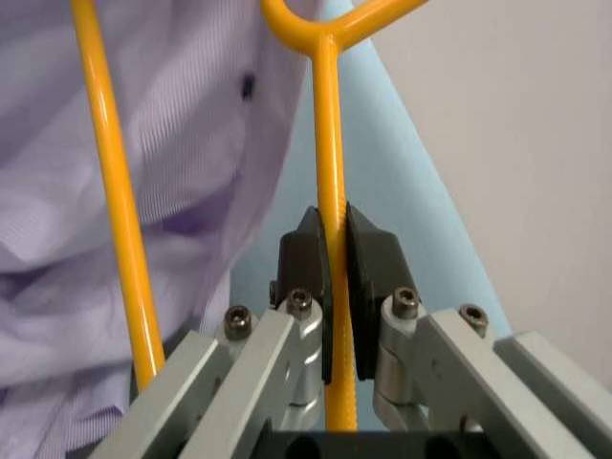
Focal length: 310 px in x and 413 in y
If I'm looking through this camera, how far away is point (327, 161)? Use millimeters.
126 mm
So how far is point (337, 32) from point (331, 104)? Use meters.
0.023 m
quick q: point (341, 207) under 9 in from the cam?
yes
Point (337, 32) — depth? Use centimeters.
13.1 cm
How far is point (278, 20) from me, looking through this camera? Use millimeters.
137 mm
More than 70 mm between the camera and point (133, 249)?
yes
